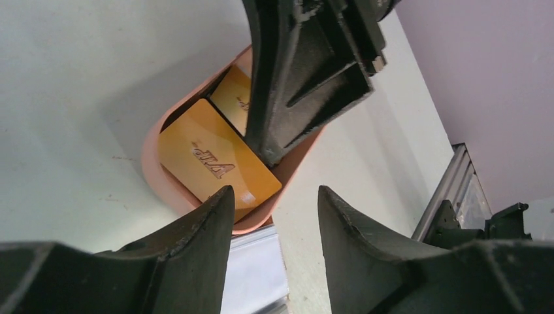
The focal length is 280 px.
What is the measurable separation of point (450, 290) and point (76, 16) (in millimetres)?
249

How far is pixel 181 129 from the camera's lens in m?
0.18

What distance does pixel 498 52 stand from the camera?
0.53m

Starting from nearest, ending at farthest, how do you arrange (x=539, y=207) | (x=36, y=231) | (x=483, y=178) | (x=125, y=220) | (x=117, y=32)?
1. (x=36, y=231)
2. (x=125, y=220)
3. (x=117, y=32)
4. (x=539, y=207)
5. (x=483, y=178)

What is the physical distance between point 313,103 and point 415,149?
376 millimetres

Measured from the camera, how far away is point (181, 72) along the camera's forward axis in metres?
0.23

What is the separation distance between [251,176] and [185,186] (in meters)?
0.05

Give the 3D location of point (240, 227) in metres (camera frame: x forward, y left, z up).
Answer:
(0.190, 0.026, -0.047)

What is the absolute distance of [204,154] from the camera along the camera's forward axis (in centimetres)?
18.3

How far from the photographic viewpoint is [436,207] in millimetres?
481

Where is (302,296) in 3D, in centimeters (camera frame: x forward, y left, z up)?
(26.5, -2.3, -13.0)

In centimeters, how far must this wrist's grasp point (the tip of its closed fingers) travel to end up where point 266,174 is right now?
4.3

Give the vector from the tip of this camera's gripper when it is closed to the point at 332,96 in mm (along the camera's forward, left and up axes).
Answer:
(31, -37, 57)

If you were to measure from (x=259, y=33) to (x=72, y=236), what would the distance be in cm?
17.0

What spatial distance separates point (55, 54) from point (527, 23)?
0.68m

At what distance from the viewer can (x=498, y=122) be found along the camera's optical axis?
58.7cm

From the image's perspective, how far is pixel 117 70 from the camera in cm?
20.0

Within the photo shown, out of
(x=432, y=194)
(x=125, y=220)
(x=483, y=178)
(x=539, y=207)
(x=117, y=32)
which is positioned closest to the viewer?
(x=125, y=220)

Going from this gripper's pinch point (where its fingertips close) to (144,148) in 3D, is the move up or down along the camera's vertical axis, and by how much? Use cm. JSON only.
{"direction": "up", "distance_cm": 2.5}

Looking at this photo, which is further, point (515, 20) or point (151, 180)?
point (515, 20)

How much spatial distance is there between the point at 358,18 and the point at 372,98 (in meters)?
0.28

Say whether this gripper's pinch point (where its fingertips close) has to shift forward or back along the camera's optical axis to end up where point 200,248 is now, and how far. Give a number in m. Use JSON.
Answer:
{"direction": "back", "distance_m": 0.069}

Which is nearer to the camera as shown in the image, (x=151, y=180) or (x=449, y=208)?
(x=151, y=180)

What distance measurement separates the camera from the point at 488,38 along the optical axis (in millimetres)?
533

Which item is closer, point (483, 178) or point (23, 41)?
point (23, 41)

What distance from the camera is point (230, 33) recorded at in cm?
27.2

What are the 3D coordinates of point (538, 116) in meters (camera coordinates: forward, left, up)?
(0.541, -0.506, 0.082)
